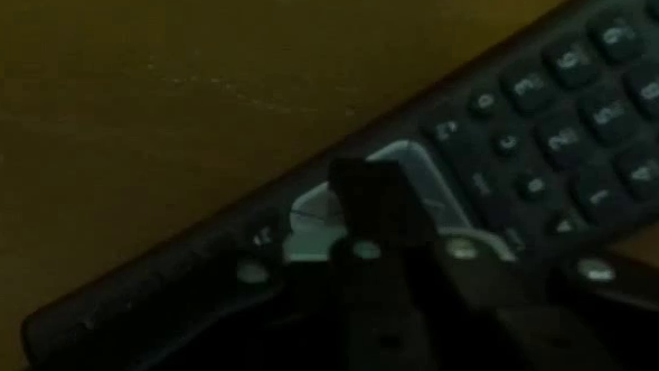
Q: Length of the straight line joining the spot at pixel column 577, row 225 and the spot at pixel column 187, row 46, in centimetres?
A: 10.5 cm
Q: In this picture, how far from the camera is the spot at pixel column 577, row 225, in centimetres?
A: 17.6 cm
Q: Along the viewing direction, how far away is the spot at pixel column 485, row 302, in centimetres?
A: 11.5 cm
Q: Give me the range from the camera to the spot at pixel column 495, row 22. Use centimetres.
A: 20.1 cm
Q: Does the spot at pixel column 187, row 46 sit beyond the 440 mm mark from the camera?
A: no
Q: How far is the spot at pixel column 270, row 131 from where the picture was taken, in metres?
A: 0.212 m
